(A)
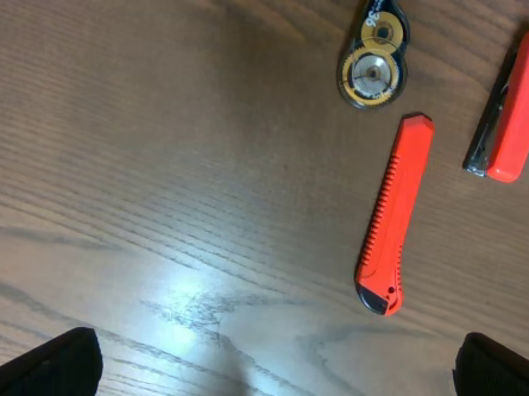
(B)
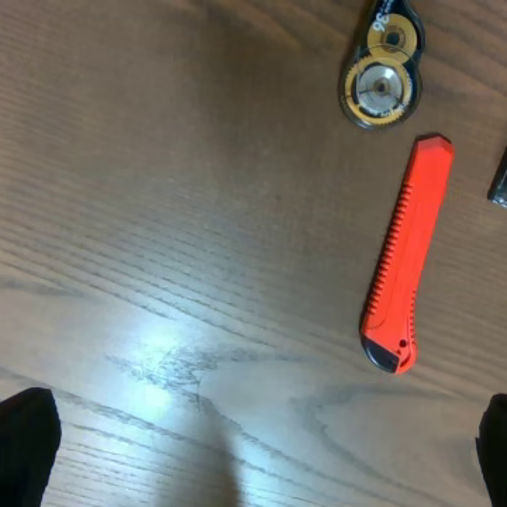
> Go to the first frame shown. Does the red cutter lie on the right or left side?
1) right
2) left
1) right
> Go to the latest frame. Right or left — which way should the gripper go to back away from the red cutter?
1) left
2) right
1) left
